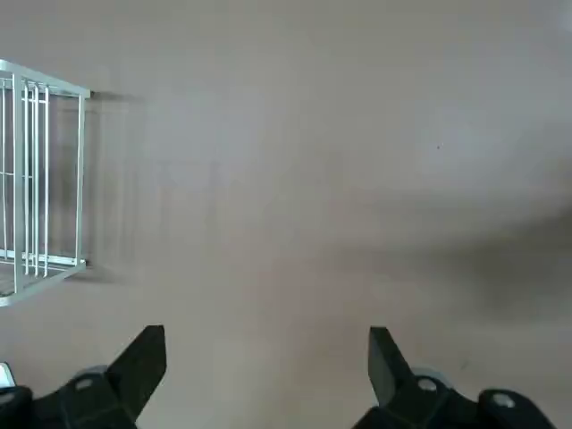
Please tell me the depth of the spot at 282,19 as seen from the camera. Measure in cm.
55.7 centimeters
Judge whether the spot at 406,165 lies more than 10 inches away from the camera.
Yes
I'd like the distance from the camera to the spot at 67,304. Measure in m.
0.650 meters
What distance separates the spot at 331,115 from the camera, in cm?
57.5 centimeters
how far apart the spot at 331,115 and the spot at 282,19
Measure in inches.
6.8 inches
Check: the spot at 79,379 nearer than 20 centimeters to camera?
Yes
